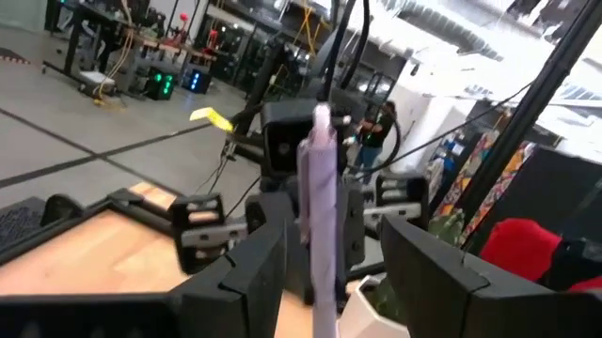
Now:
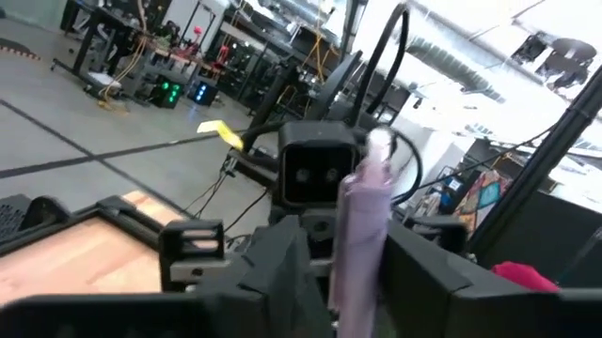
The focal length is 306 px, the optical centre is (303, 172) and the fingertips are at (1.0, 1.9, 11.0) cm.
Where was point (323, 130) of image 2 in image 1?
[300, 106]
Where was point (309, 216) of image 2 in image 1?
[292, 182]
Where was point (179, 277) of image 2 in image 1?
[189, 242]
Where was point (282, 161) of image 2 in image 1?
[264, 138]
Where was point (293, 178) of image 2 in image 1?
[275, 152]
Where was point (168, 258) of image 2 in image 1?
[178, 227]
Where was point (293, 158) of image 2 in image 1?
[273, 134]
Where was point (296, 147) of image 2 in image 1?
[276, 125]
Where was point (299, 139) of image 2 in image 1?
[278, 117]
